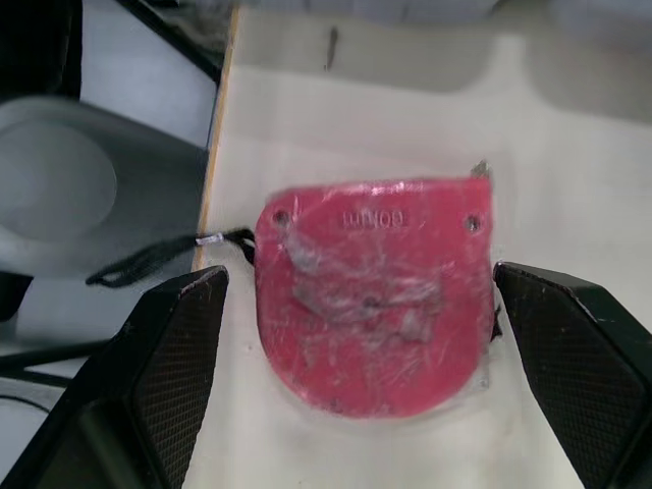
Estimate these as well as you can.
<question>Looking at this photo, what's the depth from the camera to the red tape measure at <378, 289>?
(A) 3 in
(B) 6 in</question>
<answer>A</answer>
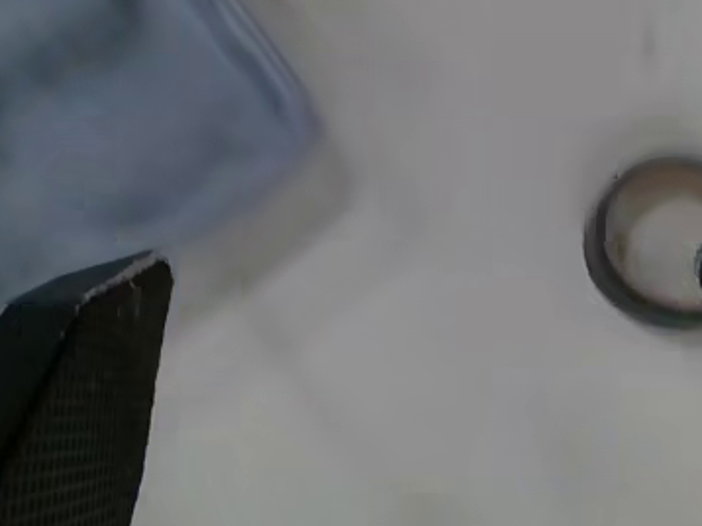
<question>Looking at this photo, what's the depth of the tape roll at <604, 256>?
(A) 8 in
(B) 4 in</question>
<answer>A</answer>
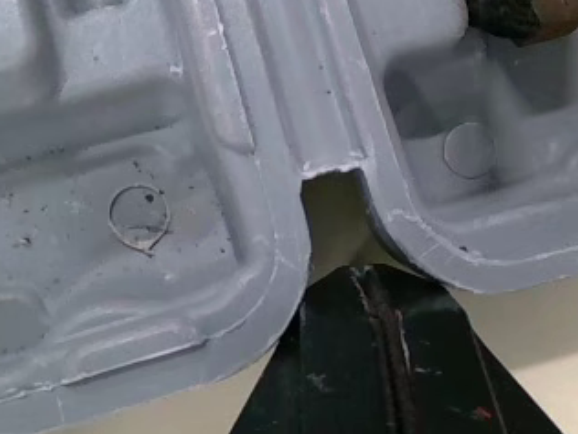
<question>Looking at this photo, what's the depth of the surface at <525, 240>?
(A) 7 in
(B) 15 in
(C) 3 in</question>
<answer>C</answer>
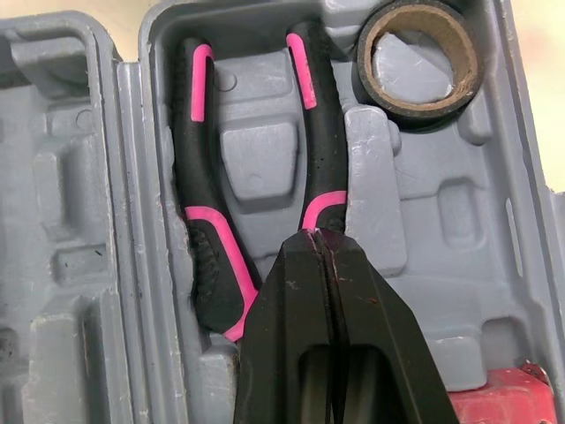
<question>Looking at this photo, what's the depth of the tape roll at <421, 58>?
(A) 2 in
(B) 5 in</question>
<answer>B</answer>
